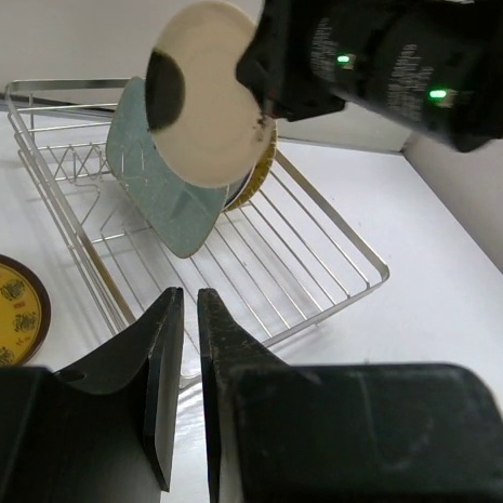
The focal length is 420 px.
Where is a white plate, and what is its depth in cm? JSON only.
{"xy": [210, 132], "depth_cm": 37.3}
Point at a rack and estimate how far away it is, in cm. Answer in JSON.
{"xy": [285, 262], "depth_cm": 59.7}
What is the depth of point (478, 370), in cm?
58.0
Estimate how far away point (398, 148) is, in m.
1.01
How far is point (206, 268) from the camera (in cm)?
54.2
